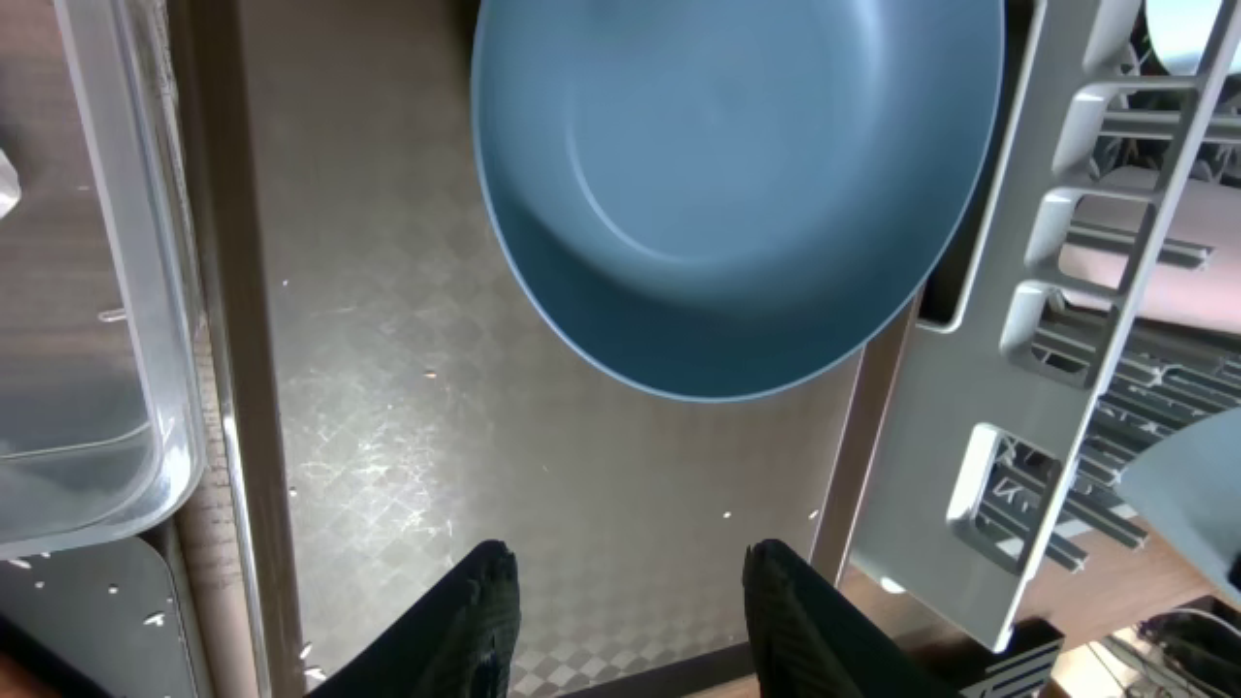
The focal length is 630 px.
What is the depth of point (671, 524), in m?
0.321
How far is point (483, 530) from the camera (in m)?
0.276
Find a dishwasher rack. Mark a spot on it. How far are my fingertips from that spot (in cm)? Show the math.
Where the fingertips would meet: pixel (618, 573), depth: about 9.5 cm
Dishwasher rack: pixel (984, 398), depth: about 29.7 cm
Forward = object depth - fingertip depth = 29.7 - 9.5 = 20.2 cm
Right of the fingertips: about 17.1 cm
Down from the fingertips: about -1.1 cm
Straight-line distance = sqrt(forward^2 + right^2 + down^2) = sqrt(20.2^2 + 17.1^2 + (-1.1)^2) = 26.5 cm
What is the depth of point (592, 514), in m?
0.297
